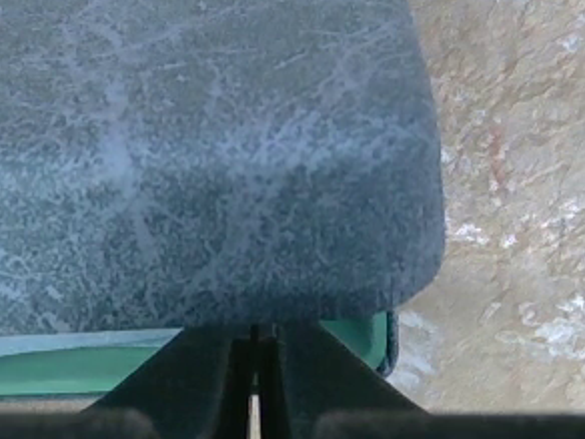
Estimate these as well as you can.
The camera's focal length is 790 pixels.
From where this photo was taken, how far away is the point at <41, 365>? 15.2 cm
Say the depth of the point at <449, 273>. 15.3 cm
The point at <215, 127> is less than 3 cm from camera, true? no
how far between the point at <51, 247> and the point at <449, 273> 10.4 cm
What's the depth of the point at <39, 237> in this frame? 6.1 cm
Is the point at <13, 15> nearer the camera than the point at <527, 157>, or is it the reverse? the point at <13, 15>
